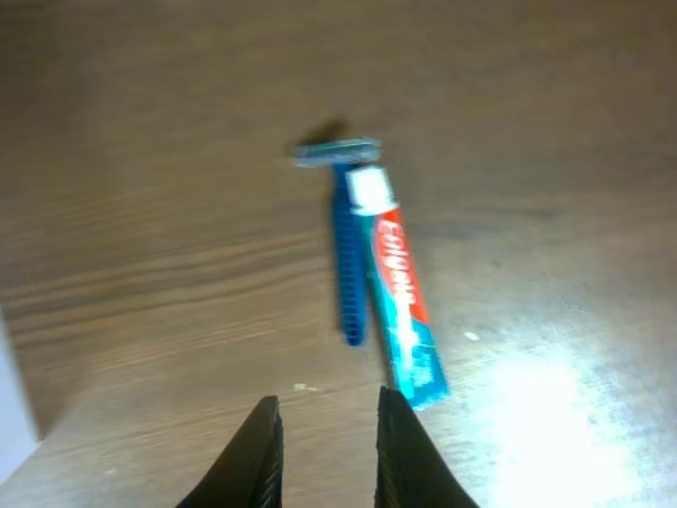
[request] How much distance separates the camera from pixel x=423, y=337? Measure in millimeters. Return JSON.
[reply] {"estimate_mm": 262}
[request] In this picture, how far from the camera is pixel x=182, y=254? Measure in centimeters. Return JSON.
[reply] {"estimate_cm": 25.8}
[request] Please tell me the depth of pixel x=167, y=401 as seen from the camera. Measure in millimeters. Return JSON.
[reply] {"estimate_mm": 269}
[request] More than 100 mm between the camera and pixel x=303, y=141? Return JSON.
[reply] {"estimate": true}
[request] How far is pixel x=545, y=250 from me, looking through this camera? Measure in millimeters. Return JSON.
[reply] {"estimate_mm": 278}
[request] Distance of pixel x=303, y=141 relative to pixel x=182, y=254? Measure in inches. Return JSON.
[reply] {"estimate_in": 3.7}
